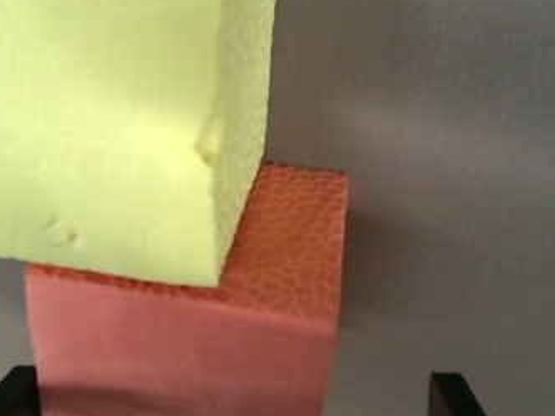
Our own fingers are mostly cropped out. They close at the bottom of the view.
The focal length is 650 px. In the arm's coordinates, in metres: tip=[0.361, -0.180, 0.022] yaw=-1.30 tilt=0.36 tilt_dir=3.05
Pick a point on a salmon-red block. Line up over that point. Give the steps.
Salmon-red block: at (188, 396)
Spot straight below the gripper: (238, 405)
Gap right in the image: about -0.003 m
Gap up in the image: about 0.030 m
Image right, in the arm's axes = (cos(yaw), sin(yaw)) = (cos(-1.30), sin(-1.30)) = (0.267, -0.964)
Image up, in the arm's axes = (-sin(yaw), cos(yaw)) = (0.964, 0.267)
Move = gap right * image right + gap up * image up = -0.003 * (0.267, -0.964) + 0.030 * (0.964, 0.267) = (0.028, 0.011) m
Target = tip + move = (0.361, -0.180) + (0.028, 0.011) = (0.389, -0.169) m
Distance to move = sqrt(0.028^2 + 0.011^2) = 0.030 m
Lined up to begin with (within 0.02 m)? 0.030 >= 0.02, so no
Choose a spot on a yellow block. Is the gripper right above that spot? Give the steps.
Yellow block: at (57, 71)
Spot straight below the gripper: (238, 405)
Gap right in the image: about -0.019 m
Gap up in the image: about 0.096 m
Image right, in the arm's axes = (cos(yaw), sin(yaw)) = (cos(-1.30), sin(-1.30)) = (0.267, -0.964)
Image up, in the arm's axes = (-sin(yaw), cos(yaw)) = (0.964, 0.267)
Move = gap right * image right + gap up * image up = -0.019 * (0.267, -0.964) + 0.096 * (0.964, 0.267) = (0.087, 0.044) m
Target = tip + move = (0.361, -0.180) + (0.087, 0.044) = (0.448, -0.136) m
Distance to move = sqrt(0.087^2 + 0.044^2) = 0.097 m
Lined up (within 0.02 m)? 0.097 >= 0.02, so no
